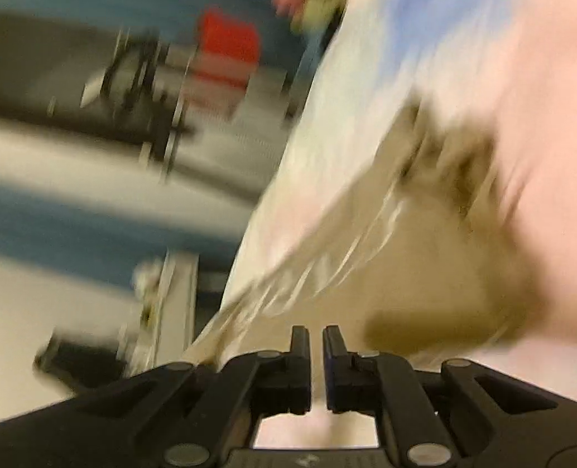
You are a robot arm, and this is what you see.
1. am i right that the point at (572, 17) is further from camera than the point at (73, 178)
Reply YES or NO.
NO
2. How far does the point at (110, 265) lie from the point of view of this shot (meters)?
2.12
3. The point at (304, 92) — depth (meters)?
1.25
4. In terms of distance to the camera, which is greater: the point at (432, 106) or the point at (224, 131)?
point at (224, 131)
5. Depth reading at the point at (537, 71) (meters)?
0.20
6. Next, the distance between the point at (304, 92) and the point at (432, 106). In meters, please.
1.01
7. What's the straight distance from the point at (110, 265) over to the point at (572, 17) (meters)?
2.28
